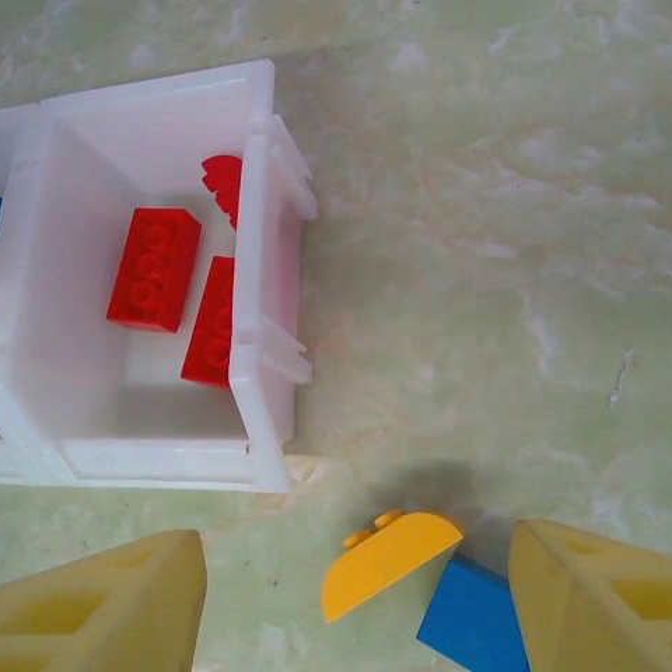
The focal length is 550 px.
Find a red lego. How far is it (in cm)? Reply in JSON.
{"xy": [150, 293], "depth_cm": 28.2}
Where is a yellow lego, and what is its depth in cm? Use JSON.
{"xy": [380, 556], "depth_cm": 21.4}
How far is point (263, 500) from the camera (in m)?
0.265
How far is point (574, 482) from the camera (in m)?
0.232
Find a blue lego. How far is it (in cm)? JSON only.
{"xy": [471, 623], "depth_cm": 20.1}
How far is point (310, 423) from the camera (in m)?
0.269
